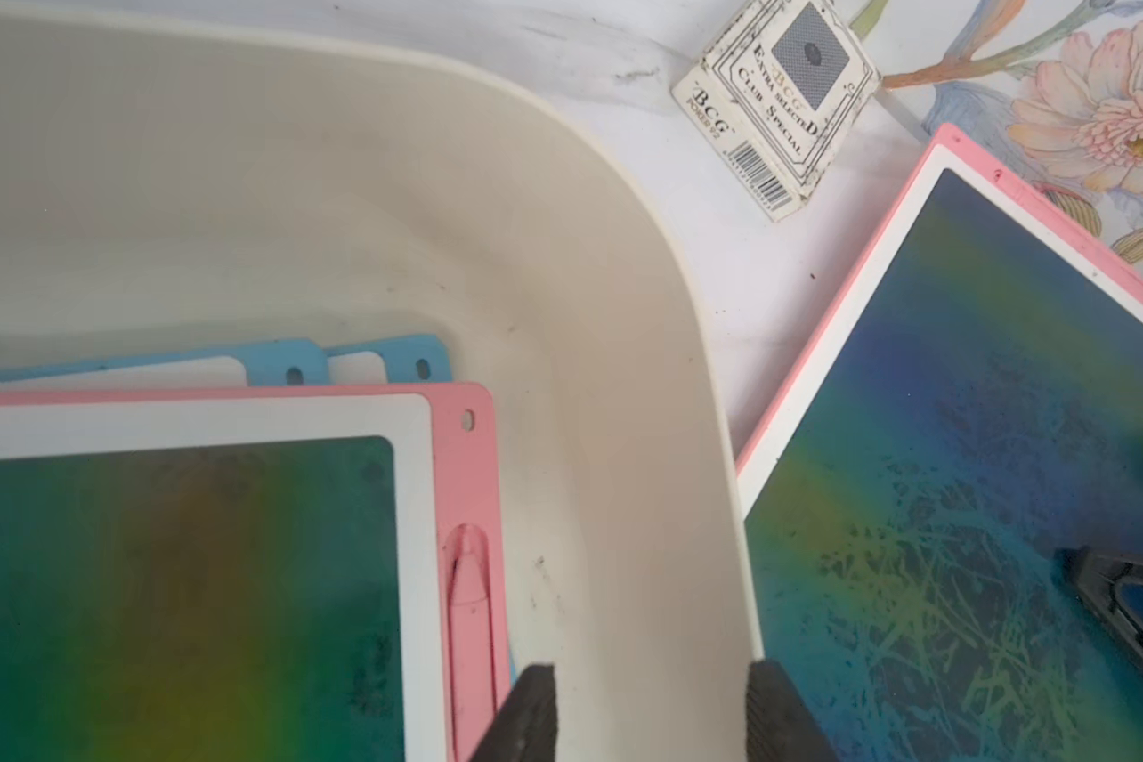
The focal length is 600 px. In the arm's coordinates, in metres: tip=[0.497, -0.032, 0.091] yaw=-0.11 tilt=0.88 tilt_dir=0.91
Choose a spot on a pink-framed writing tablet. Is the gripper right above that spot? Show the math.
Pink-framed writing tablet: pixel (88, 623)
Going straight down, the gripper lands at: (507, 629)
Offset right in the image ~ -0.080 m
Offset up in the image ~ 0.009 m
Image right, in the arm's axes = (cos(yaw), sin(yaw)) = (cos(-0.11), sin(-0.11)) = (0.994, -0.110)
Image up, in the arm's axes = (-sin(yaw), cos(yaw)) = (0.110, 0.994)
Move = offset right * image right + offset up * image up = -0.080 * (0.994, -0.110) + 0.009 * (0.110, 0.994) = (-0.079, 0.018) m
Target = tip + move = (0.497, -0.032) + (-0.079, 0.018) = (0.418, -0.014) m
Length of the move = sqrt((-0.079)**2 + 0.018**2) = 0.081 m
Lined up (within 0.02 m)? 0.081 >= 0.02, so no
